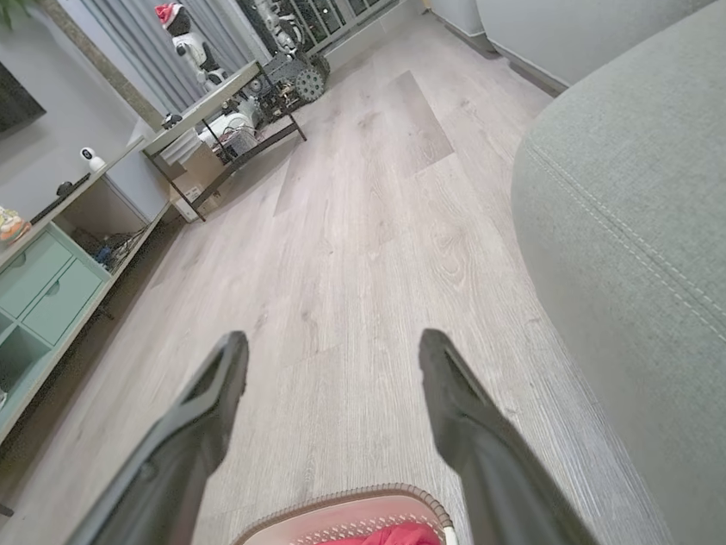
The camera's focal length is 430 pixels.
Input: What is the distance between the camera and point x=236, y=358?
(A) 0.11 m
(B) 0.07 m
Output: (A)
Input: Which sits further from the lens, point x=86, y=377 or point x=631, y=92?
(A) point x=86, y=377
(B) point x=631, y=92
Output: (A)
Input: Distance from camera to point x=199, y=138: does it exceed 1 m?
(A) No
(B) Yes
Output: (B)
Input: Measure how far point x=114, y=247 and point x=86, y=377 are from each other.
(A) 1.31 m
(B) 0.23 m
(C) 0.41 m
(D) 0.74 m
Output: (D)
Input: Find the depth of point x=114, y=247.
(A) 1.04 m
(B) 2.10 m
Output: (B)
